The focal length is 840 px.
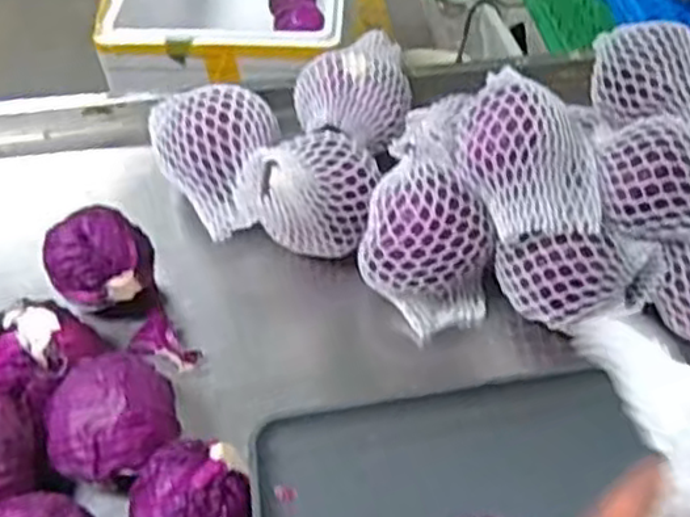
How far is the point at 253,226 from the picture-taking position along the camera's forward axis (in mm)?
913

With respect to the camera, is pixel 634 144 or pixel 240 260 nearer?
pixel 634 144

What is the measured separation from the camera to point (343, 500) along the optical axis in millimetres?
599

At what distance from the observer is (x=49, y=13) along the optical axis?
2.531m

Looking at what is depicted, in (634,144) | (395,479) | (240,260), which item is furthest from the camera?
(240,260)

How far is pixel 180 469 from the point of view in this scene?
0.647m

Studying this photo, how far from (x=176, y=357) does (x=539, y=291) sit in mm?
351

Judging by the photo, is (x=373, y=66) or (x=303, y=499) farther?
(x=373, y=66)

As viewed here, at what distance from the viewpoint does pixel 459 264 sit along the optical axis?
2.639 feet

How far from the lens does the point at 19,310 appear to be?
75.3 centimetres

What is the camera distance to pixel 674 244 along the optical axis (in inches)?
29.63

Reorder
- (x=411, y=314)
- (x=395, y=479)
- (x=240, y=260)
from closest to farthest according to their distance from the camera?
(x=395, y=479) < (x=411, y=314) < (x=240, y=260)

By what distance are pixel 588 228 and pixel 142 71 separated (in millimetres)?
1034

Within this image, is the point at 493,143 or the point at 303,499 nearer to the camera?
the point at 303,499

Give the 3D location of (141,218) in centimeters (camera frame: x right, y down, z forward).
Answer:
(-22.1, -4.5, 95.8)

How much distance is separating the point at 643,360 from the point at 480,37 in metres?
1.356

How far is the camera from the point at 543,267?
0.776 metres

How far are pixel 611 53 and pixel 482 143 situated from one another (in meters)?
0.177

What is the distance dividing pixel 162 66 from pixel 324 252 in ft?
2.660

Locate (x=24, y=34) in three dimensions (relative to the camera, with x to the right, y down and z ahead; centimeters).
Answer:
(-87.1, -61.6, 241.6)

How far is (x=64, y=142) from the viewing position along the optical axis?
3.408ft

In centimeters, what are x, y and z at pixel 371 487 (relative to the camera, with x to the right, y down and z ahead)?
(2.1, 16.2, 60.1)

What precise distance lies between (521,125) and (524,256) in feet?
0.404
